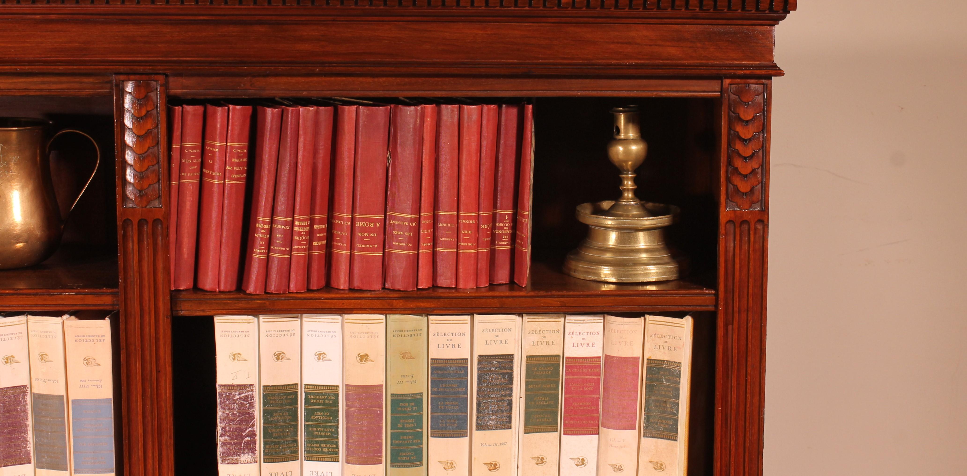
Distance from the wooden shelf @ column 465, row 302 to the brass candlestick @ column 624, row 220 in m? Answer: 0.2 m
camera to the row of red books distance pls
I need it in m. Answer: 1.2 m
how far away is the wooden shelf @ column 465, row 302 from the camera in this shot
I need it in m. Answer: 1.2 m
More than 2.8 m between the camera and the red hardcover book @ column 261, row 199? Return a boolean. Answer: False
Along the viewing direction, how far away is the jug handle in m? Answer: 1.4 m
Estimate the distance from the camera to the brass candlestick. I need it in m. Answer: 1.3 m
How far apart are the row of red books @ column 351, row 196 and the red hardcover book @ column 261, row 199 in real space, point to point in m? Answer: 0.1 m
